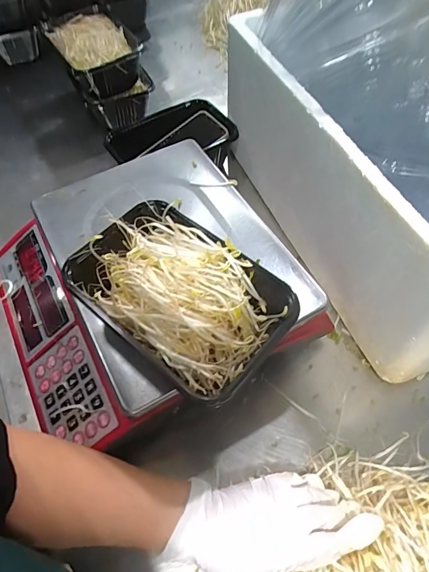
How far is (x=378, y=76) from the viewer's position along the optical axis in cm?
45.5

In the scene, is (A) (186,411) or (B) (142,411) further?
(A) (186,411)

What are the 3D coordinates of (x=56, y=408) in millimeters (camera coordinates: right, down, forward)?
(-158, 123, 399)

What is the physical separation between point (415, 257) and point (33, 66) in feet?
2.606

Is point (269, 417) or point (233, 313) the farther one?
point (269, 417)

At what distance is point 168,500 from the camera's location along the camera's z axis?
0.309m

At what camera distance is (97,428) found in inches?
14.66

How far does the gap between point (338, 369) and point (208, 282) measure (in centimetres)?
22.7

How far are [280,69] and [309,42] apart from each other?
0.038m

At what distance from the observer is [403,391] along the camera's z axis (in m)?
0.453

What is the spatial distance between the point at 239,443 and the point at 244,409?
3.7 centimetres

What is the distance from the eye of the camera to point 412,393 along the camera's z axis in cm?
45.1

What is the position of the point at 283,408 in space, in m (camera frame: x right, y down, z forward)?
(0.076, 0.136, 0.443)

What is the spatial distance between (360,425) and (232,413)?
14.0 centimetres

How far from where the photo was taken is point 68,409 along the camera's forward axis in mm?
391

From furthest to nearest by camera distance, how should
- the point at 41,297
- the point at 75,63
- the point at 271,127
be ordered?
the point at 75,63 → the point at 271,127 → the point at 41,297

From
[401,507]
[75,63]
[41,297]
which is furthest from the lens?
[75,63]

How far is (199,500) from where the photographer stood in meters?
0.314

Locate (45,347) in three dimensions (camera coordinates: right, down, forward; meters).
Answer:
(-0.183, 0.067, 0.431)

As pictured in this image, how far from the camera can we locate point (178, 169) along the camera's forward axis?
49.3 cm

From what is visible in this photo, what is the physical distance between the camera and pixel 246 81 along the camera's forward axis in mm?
544

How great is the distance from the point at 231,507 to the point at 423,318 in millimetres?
225

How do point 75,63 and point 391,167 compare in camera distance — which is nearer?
point 391,167
